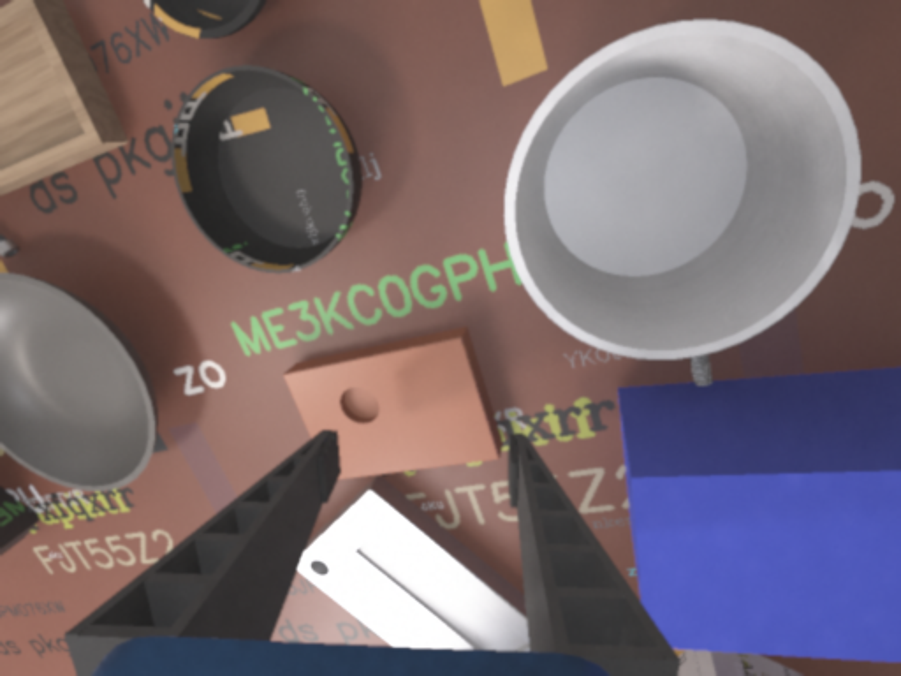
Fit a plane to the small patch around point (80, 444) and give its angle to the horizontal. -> 36°
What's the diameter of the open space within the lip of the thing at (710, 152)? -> 3 inches
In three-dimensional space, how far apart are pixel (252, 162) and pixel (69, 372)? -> 6 inches
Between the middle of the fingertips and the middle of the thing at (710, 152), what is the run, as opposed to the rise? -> 4 inches
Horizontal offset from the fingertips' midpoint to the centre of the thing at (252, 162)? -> 4 inches
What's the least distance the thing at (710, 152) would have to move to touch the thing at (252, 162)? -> 2 inches
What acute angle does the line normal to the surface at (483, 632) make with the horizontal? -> 90°
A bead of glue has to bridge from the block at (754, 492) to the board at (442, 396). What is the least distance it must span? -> 2 inches
